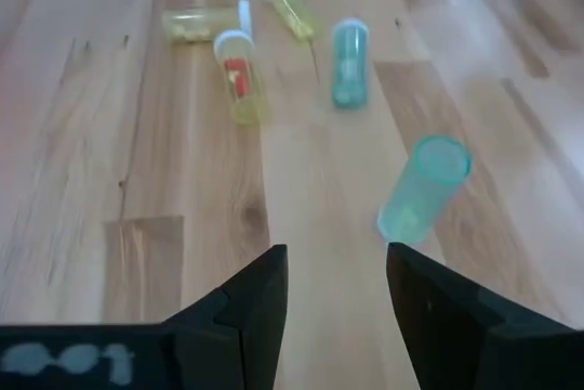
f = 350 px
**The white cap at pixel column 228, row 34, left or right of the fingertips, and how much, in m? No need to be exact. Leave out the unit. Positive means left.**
+0.06

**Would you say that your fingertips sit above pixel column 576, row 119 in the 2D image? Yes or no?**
no

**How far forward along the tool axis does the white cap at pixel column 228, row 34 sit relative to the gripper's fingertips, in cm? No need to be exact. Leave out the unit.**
15

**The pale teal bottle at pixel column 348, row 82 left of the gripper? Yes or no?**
no

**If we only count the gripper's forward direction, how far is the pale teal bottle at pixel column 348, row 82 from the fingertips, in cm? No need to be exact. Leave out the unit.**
14

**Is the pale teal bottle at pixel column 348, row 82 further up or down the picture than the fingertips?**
up

